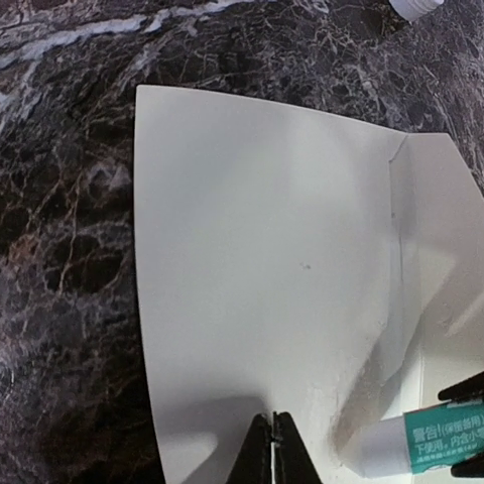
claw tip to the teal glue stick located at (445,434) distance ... 2.1 inches
